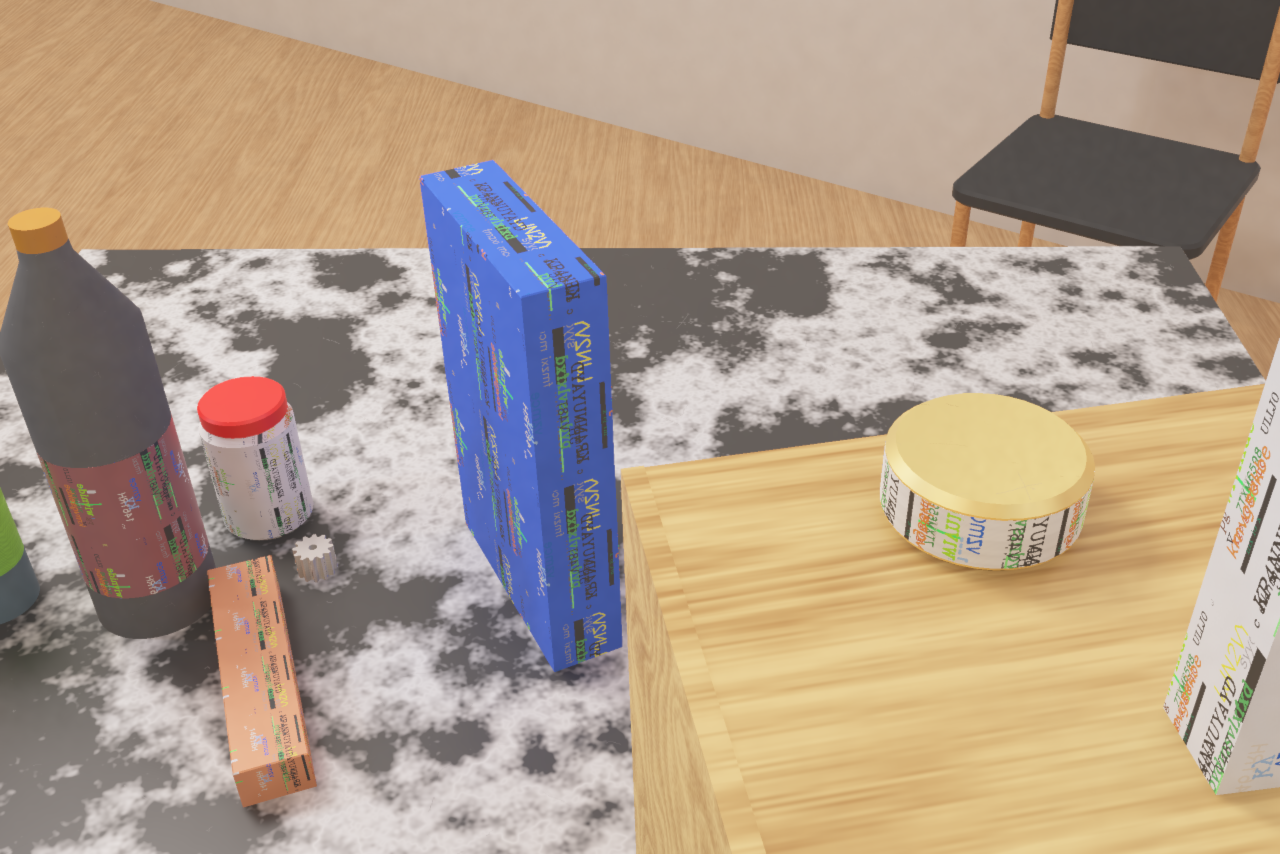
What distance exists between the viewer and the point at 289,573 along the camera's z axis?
977 mm

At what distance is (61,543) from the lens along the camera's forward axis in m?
1.01

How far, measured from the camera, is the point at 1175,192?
2.26 metres

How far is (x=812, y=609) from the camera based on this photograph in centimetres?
50.9

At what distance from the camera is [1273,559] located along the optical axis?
38.5 centimetres

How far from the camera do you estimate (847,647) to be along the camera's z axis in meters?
0.49

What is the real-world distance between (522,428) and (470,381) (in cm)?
10.2

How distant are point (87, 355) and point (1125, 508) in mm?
603

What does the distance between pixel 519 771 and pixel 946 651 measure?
0.41m

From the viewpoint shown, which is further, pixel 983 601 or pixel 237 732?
pixel 237 732

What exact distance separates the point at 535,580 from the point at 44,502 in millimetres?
460

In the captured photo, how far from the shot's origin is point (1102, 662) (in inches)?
19.00

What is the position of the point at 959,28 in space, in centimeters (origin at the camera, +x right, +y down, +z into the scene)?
(73.2, -91.3, 295.4)

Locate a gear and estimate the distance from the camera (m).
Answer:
(315, 558), 0.959 m

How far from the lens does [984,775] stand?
442 mm

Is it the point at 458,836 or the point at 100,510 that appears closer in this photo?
the point at 458,836

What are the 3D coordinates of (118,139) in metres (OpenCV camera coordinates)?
(-1.500, -0.827, 3.711)

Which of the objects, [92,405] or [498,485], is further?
[498,485]
